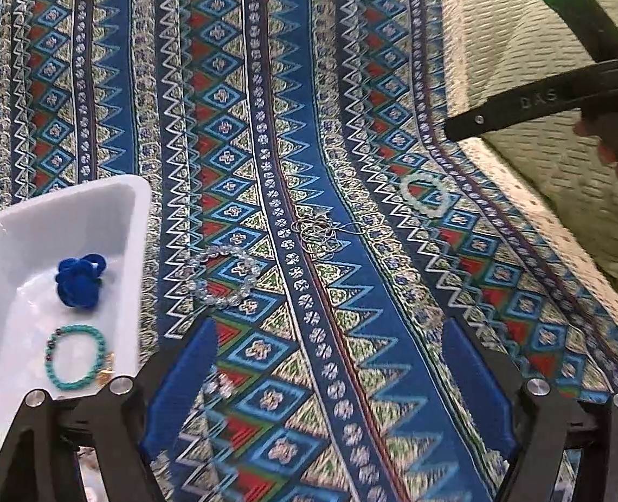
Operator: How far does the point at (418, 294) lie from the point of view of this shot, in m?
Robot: Around 0.249 metres.
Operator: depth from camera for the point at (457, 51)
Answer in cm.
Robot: Around 36.8 centimetres.
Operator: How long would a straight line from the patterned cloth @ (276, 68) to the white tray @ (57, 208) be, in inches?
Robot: Around 10.8 inches.
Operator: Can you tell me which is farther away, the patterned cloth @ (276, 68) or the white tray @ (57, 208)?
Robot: The patterned cloth.
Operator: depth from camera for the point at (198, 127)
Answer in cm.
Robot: Around 33.4 centimetres.
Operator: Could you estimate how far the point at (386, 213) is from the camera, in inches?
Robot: Around 12.2 inches.
